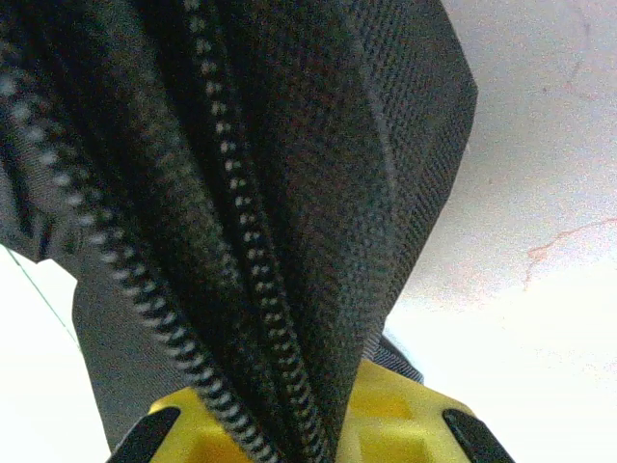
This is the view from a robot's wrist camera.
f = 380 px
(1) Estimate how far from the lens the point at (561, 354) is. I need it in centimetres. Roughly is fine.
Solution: From where the picture was taken, the point at (561, 354) is about 11 cm away.
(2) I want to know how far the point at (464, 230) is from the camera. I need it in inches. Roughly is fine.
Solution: From the viewpoint of this photo, the point at (464, 230) is 4 in away.
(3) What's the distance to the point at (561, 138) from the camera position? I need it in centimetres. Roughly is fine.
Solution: The range from the camera to the point at (561, 138) is 9 cm.
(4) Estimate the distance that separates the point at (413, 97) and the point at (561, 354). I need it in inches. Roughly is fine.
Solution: Taking depth into account, the point at (413, 97) and the point at (561, 354) are 4 in apart.
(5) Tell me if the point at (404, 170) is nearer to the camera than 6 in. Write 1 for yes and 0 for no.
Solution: 1
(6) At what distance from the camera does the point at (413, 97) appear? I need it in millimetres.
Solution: The point at (413, 97) is at a depth of 65 mm.
